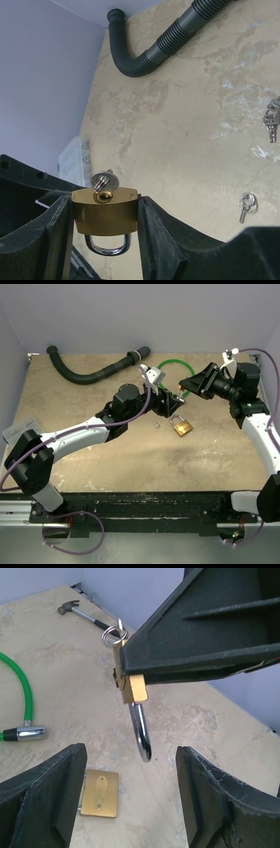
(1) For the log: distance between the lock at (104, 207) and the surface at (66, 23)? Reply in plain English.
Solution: The distance from the lock at (104, 207) to the surface at (66, 23) is 84.9 centimetres.
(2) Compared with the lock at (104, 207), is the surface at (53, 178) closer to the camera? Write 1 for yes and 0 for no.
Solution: 0
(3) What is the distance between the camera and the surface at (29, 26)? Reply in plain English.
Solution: The distance from the camera to the surface at (29, 26) is 75.7 centimetres.
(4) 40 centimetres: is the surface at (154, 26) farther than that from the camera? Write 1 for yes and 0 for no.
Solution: 1
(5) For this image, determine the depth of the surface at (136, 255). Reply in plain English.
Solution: From the viewpoint of this photo, the surface at (136, 255) is 52.3 centimetres away.
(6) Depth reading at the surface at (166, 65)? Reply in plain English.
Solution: The estimated depth of the surface at (166, 65) from the camera is 58.6 centimetres.
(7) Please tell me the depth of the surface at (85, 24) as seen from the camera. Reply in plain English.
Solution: The surface at (85, 24) sits 86.7 centimetres from the camera.
